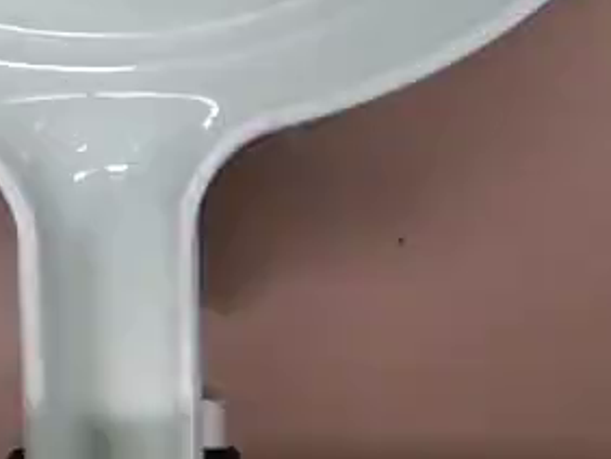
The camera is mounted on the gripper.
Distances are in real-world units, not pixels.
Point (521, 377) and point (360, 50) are 0.150 m apart.
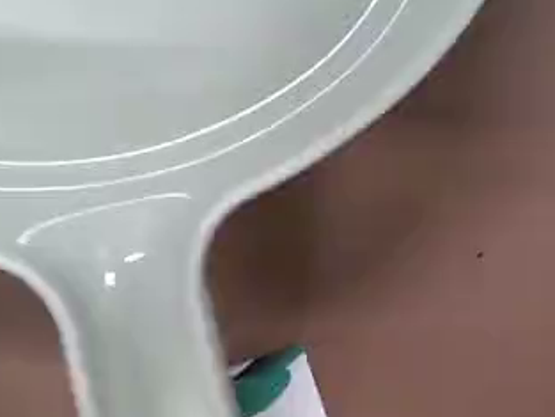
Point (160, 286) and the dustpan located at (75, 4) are 0.100 m apart.
